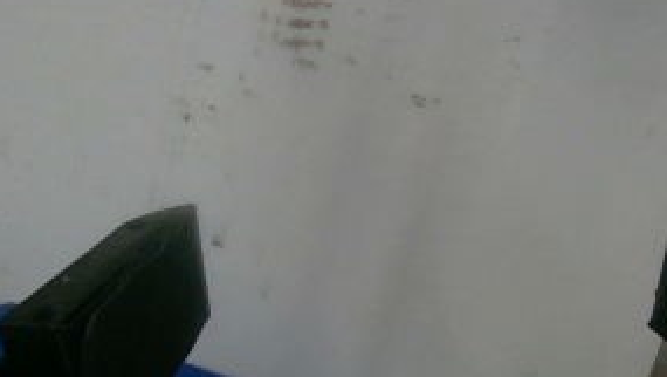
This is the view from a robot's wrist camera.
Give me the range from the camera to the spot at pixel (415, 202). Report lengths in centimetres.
about 28.2 centimetres
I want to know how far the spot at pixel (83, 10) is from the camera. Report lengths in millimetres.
about 324 millimetres
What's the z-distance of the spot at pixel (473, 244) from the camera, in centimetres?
about 27.5 centimetres
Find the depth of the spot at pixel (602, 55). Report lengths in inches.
about 10.1 inches
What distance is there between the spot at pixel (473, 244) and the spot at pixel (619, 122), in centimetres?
about 10.0 centimetres
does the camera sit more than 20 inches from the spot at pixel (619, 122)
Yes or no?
no
